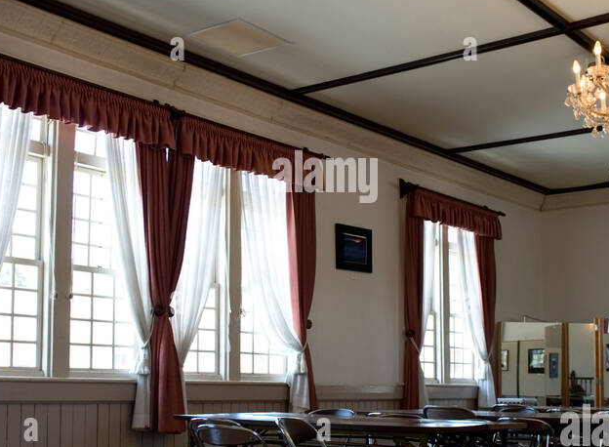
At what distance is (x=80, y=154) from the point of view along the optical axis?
26.0 feet

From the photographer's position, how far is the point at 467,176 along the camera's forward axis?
1262 centimetres

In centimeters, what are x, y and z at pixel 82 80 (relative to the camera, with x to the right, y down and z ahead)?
(-186, -120, 774)

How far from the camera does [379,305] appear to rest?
10921mm

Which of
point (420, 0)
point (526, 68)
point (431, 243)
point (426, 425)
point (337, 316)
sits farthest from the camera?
point (431, 243)

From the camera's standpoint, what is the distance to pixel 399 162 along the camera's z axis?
37.6 feet

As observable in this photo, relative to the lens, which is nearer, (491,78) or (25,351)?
(25,351)

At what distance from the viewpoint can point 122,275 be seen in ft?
26.2

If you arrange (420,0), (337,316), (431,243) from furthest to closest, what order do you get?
(431,243) → (337,316) → (420,0)

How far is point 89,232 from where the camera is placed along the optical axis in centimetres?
798

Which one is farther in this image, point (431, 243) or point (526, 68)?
point (431, 243)

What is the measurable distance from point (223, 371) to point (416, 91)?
3481 mm

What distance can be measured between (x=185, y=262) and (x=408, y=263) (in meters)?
3.63

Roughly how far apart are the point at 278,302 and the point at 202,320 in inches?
34.7

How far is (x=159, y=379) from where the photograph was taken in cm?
797

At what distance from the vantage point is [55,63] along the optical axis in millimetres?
7633

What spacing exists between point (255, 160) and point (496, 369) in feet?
18.9

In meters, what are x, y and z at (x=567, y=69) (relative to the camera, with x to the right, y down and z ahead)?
(2.53, -1.48, 8.75)

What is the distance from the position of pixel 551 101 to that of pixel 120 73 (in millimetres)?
4579

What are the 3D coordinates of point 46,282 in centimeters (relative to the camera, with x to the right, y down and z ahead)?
(-211, 48, 757)

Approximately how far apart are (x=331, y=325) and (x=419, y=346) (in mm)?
1610

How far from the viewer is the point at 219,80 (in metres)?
8.88

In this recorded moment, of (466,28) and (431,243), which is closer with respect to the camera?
(466,28)
